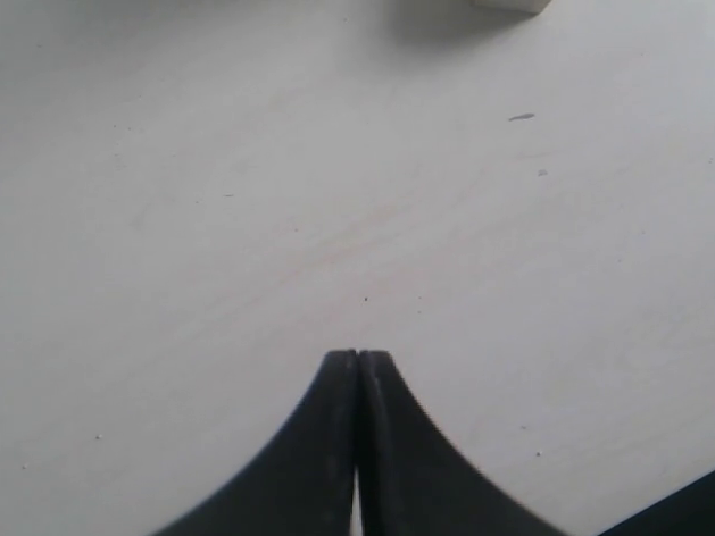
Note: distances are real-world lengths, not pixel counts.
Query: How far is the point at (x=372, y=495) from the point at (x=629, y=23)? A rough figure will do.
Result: 31 centimeters.
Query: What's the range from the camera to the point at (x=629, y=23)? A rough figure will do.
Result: 30 centimeters.
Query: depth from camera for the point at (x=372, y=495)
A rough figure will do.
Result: 9 centimeters.
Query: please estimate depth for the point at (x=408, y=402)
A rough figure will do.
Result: 9 centimeters.
